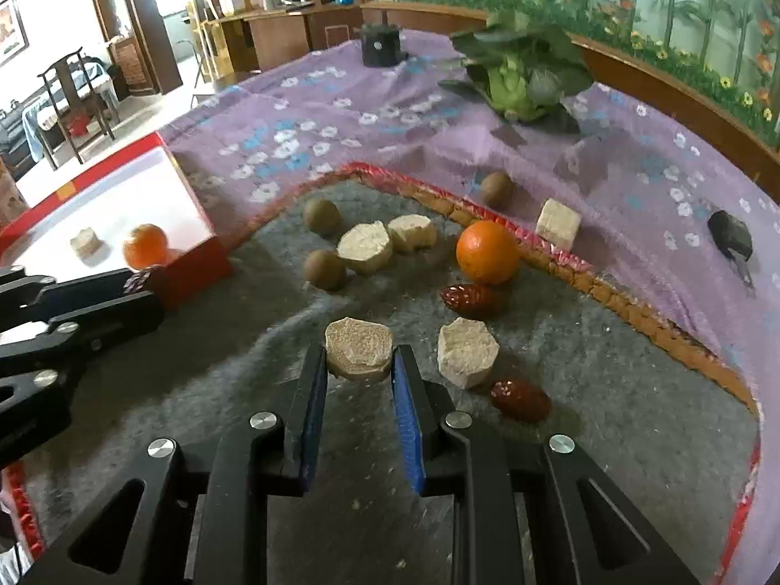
Measured across, the pale round chunk comes to 24 millimeters.
The Euclidean distance from the purple flowered cloth at (x=294, y=120) to the grey mat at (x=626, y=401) measures 384 millimeters.
The pale round chunk and the purple flowered cloth differ in depth, and the closer of them is the pale round chunk.
